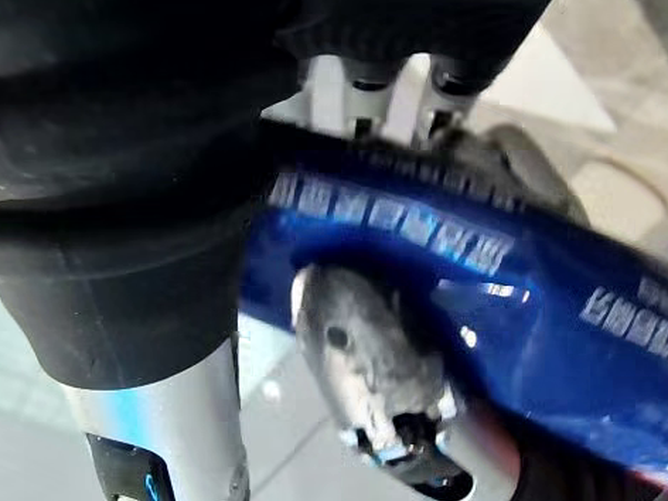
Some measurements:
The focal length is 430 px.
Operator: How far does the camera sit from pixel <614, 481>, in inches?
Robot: Its depth is about 4.4 inches.
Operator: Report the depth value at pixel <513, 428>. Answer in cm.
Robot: It's about 10.4 centimetres away.
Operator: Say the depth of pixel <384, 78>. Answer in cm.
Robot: Estimated at 12.8 centimetres.
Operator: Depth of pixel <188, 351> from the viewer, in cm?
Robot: It's 7.2 centimetres away.
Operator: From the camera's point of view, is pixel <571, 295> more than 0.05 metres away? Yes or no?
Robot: yes
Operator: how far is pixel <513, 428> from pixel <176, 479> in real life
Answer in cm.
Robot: About 7.5 centimetres.
